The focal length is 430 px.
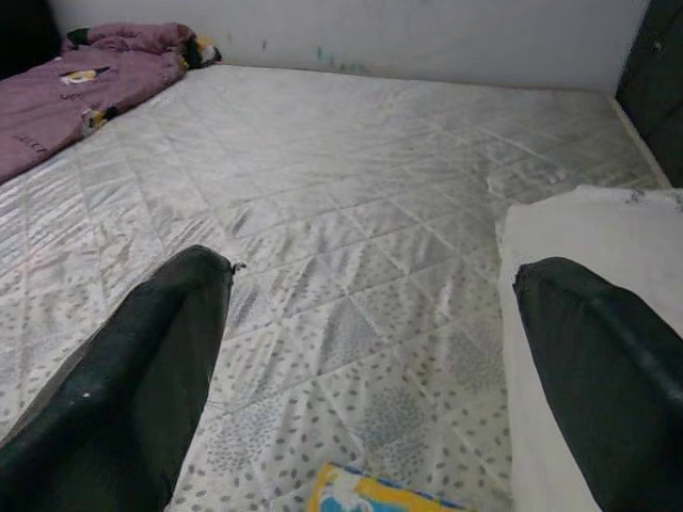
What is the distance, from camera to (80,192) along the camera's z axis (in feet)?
2.561

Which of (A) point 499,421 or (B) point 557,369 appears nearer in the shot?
(B) point 557,369

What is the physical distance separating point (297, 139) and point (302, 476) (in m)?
0.710

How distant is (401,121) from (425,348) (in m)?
0.660

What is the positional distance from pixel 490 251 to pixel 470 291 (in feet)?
0.322

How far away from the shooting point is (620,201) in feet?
1.626

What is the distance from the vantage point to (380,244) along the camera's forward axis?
0.645 meters

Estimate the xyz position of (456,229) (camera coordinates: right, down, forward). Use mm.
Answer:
(178, -36, 674)

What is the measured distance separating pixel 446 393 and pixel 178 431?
0.415 meters

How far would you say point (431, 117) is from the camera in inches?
40.17

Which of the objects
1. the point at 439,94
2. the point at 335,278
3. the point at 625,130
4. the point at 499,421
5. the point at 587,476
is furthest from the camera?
the point at 439,94

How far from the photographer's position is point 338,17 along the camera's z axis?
121.8cm

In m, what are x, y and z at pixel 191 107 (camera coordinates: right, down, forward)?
(-0.376, -0.368, 1.094)

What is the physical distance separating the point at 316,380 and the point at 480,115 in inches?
31.63

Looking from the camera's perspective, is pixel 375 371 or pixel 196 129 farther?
pixel 196 129

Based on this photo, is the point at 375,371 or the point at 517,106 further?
the point at 517,106

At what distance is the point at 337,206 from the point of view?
2.388 ft

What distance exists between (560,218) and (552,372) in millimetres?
486

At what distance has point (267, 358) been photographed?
0.484 m

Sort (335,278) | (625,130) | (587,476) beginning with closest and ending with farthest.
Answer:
1. (587,476)
2. (335,278)
3. (625,130)

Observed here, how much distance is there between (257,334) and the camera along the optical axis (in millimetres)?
512

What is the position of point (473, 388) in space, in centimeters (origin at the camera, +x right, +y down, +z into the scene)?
(13.8, 14.1, 45.3)

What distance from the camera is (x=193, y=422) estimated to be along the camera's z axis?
0.269 feet
